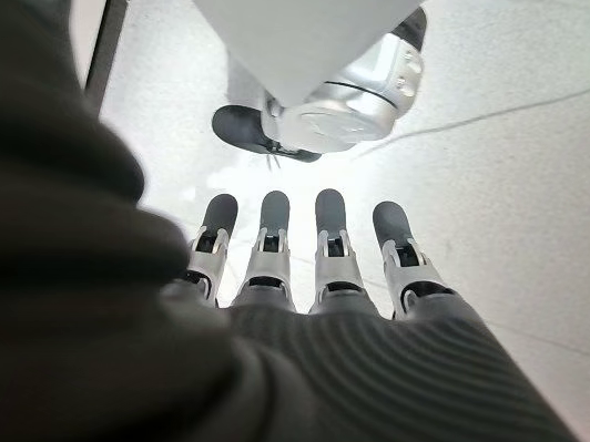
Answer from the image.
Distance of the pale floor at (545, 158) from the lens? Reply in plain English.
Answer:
Maybe 0.525 m.
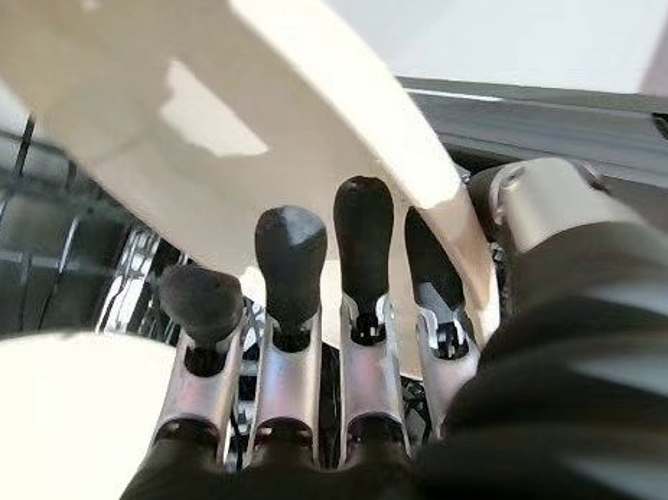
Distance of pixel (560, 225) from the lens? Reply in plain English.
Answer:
Maybe 0.066 m.
